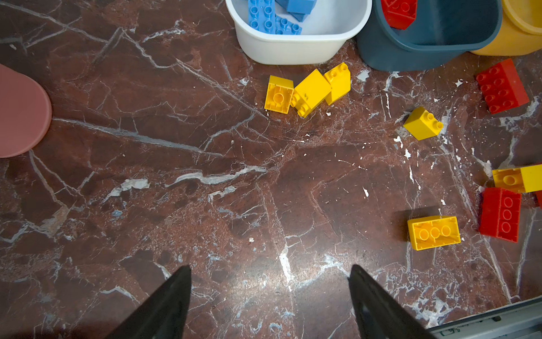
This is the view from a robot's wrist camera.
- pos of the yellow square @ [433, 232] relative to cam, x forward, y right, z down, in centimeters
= (24.7, 21.5, 7.8)
